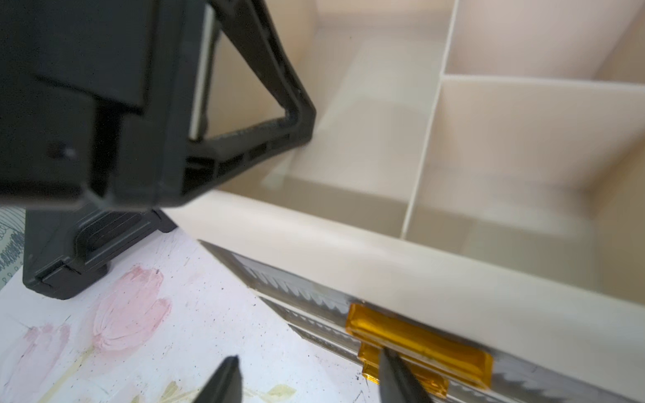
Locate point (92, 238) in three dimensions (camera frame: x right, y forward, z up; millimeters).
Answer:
(-325, 374, -48)

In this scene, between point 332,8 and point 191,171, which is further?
point 332,8

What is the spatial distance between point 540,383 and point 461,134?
0.085 m

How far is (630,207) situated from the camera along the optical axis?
0.081 m

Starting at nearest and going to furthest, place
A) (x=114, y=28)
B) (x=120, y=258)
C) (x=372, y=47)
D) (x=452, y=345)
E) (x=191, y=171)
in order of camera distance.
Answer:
(x=114, y=28)
(x=191, y=171)
(x=452, y=345)
(x=372, y=47)
(x=120, y=258)

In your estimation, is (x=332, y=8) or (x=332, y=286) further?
(x=332, y=8)

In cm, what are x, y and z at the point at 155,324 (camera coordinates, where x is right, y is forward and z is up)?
(-21.0, 33.4, -14.4)

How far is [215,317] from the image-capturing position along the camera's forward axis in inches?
12.91

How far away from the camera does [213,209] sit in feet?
0.283

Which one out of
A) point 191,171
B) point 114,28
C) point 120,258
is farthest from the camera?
point 120,258

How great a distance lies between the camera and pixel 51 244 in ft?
1.138

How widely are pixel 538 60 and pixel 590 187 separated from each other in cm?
4.8

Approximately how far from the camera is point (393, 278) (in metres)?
0.074

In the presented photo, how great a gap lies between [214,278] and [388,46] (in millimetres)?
318

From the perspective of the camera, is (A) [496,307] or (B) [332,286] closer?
(A) [496,307]

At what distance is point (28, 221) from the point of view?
37.8 cm

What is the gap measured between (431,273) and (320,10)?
15.9cm

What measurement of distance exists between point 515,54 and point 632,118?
50mm

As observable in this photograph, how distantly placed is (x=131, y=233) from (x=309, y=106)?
0.362m

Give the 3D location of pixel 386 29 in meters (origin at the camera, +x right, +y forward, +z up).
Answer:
(0.035, 0.161, 0.089)

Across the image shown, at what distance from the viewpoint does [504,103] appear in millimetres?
80

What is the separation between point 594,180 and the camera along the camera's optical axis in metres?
0.092

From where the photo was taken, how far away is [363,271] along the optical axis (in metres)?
0.078
